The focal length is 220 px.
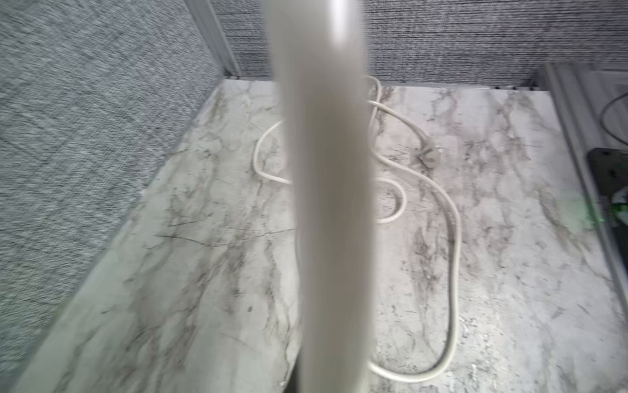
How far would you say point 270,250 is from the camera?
0.319m

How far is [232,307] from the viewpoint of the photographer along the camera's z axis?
288 millimetres

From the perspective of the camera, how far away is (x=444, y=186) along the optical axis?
13.11 inches

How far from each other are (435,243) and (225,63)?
0.620m

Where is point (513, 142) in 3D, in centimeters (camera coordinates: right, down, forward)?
(31.0, -8.7, 35.5)

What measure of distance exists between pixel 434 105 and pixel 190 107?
522 millimetres

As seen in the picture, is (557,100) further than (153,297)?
Yes

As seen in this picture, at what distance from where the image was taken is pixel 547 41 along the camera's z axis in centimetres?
40.2

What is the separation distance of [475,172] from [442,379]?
0.266 metres

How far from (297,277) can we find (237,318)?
8.9 cm

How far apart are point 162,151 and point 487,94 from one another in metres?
0.641

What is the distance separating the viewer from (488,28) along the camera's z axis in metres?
0.408

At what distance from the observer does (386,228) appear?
1.028 ft

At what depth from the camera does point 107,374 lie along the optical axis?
10.58 inches

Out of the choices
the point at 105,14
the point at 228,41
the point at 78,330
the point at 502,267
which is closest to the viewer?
the point at 502,267

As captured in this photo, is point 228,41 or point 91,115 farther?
point 228,41

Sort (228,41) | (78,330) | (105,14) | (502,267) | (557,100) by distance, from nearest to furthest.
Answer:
(502,267) < (78,330) < (105,14) < (557,100) < (228,41)

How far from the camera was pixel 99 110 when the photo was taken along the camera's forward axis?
0.358m

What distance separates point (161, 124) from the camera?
451 mm

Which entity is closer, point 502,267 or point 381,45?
point 502,267

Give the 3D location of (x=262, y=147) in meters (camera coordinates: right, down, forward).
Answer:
(-0.111, -0.094, 0.417)

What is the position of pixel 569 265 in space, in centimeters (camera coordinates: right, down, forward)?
(30.1, 7.3, 26.5)

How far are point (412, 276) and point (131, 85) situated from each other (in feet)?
1.807
